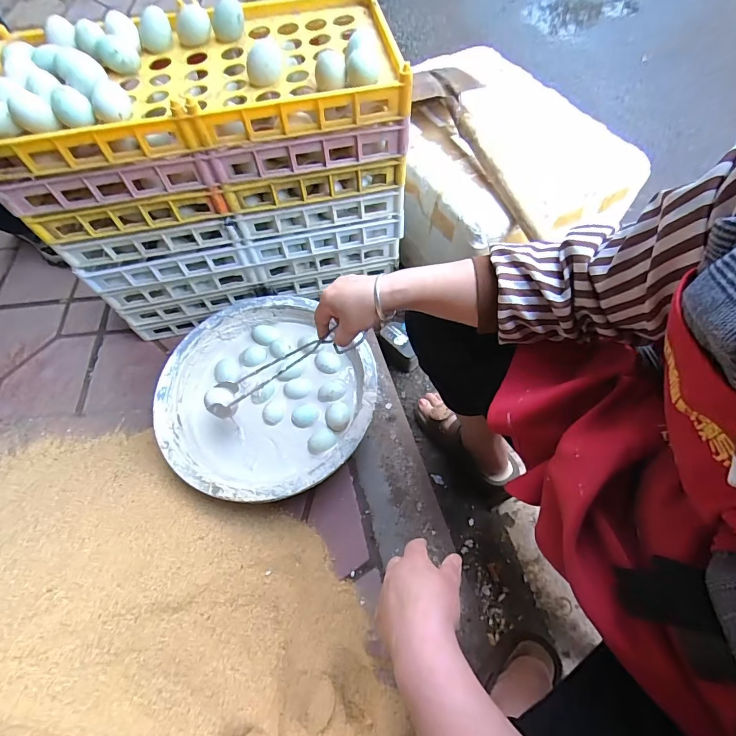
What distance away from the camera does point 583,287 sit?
35.9 cm

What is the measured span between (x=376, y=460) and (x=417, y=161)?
60.4cm

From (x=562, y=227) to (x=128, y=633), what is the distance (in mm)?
976

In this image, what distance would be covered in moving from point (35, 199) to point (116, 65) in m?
0.238

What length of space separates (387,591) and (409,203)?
741mm

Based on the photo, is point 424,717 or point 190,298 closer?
point 424,717

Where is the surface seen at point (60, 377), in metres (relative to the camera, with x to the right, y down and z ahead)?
(-0.681, 0.021, 0.856)

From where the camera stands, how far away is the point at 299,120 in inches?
21.74

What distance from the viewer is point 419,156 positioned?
0.793 meters

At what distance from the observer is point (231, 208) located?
634 mm

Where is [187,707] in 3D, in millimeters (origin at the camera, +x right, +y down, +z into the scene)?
(-242, 456, 520)

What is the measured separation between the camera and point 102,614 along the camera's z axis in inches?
19.67

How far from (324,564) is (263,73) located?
29.88 inches

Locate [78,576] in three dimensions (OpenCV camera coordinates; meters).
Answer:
(-0.396, 0.285, 0.529)

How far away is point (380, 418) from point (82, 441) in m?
0.604

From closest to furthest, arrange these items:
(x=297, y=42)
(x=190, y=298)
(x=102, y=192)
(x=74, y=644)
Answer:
(x=74, y=644), (x=102, y=192), (x=297, y=42), (x=190, y=298)

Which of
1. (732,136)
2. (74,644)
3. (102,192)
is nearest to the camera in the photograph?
(74,644)

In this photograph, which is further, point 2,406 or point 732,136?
point 732,136

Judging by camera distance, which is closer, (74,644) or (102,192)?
(74,644)

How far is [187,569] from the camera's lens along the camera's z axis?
22.33 inches

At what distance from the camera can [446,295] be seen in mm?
425

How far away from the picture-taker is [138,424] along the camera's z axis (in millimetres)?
796

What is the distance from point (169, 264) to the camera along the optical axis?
0.712 m
